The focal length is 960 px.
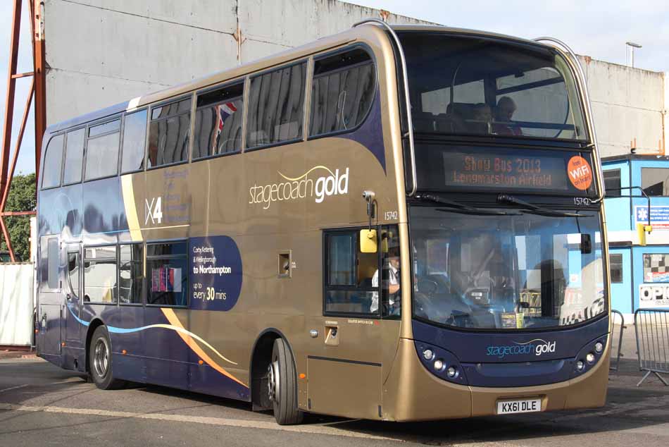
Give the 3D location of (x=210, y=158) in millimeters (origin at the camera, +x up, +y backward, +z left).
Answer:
(888, -13203, 1712)

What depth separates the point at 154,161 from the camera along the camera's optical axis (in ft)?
47.9

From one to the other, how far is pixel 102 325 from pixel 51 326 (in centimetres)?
219

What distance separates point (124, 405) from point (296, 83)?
5602 mm

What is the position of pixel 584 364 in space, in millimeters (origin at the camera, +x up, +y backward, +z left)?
(-1514, -10281, -2685)

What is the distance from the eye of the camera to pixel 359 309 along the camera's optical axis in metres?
10.2

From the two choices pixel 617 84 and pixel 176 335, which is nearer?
pixel 176 335

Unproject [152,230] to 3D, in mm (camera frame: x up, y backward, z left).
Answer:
(-113, -14664, 2785)

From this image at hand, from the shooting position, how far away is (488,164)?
32.8 feet

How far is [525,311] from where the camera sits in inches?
394

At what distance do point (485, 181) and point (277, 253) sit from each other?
9.82 feet

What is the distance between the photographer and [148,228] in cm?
1479

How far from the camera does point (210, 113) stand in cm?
1325

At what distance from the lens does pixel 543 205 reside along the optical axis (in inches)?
404

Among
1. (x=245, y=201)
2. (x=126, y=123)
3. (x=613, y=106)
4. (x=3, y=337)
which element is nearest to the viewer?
(x=245, y=201)

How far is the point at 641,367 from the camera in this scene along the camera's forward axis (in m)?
15.6

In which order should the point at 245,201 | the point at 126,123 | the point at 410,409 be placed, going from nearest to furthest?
the point at 410,409
the point at 245,201
the point at 126,123

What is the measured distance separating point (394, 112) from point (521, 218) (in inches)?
69.6

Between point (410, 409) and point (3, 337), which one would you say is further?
point (3, 337)

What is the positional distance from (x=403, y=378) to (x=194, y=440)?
8.46ft

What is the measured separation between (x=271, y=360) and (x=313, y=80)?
139 inches

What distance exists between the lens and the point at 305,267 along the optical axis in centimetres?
1115

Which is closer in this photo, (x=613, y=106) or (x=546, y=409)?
(x=546, y=409)
